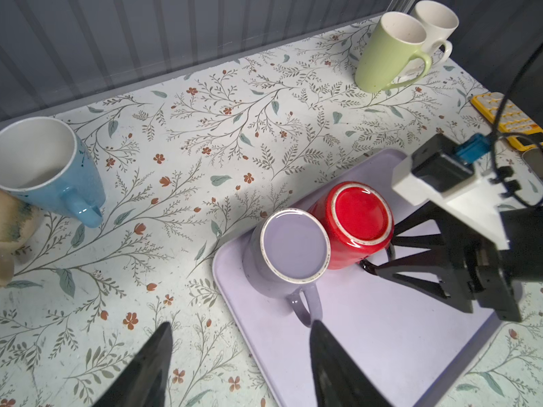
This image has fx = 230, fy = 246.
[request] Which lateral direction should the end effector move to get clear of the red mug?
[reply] left
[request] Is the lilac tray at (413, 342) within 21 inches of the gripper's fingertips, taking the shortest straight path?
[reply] Yes
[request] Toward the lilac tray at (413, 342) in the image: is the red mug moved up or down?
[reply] down
